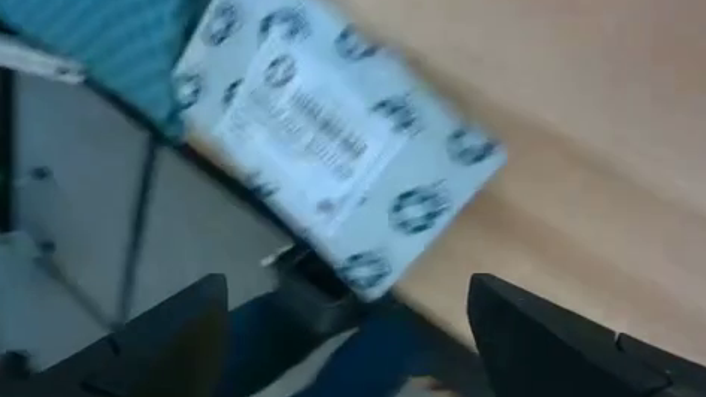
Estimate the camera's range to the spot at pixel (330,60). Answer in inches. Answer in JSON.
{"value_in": 10}

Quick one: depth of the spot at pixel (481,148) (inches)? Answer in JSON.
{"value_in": 9}

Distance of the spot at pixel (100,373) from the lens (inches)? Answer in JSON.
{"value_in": 2}

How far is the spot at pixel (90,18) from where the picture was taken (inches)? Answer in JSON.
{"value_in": 13}

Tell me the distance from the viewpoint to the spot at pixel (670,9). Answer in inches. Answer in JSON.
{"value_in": 9}

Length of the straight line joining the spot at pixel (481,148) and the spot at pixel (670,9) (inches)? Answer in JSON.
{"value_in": 4}

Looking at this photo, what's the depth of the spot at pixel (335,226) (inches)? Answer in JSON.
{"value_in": 10}

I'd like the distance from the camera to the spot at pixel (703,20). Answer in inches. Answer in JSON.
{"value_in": 8}

